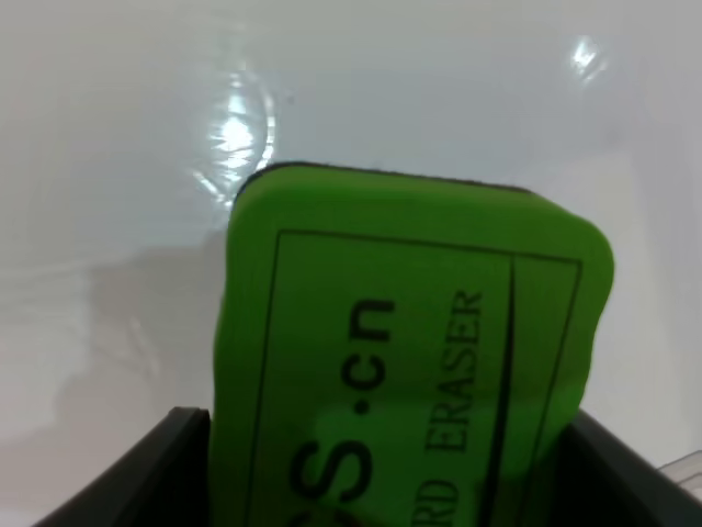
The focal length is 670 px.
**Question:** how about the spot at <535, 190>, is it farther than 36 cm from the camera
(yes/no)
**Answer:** No.

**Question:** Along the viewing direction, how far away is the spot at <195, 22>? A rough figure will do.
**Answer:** 25 cm.

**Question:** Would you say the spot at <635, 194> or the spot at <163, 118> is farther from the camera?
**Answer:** The spot at <635, 194>.

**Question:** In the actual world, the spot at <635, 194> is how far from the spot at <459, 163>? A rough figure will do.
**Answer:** 8 cm.

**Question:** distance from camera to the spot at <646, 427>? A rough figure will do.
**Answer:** 31 cm.

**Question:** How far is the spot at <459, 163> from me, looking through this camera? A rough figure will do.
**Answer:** 28 cm.

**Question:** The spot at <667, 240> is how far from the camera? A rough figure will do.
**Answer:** 30 cm.

